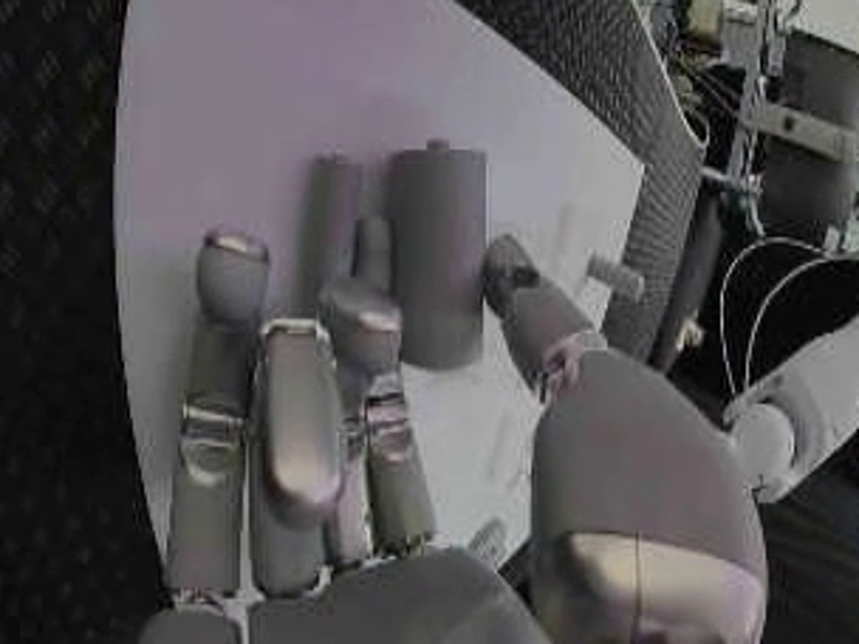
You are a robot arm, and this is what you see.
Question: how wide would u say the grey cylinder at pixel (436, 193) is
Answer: It measures about 30 mm.

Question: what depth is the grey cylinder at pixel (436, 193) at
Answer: Around 122 mm.

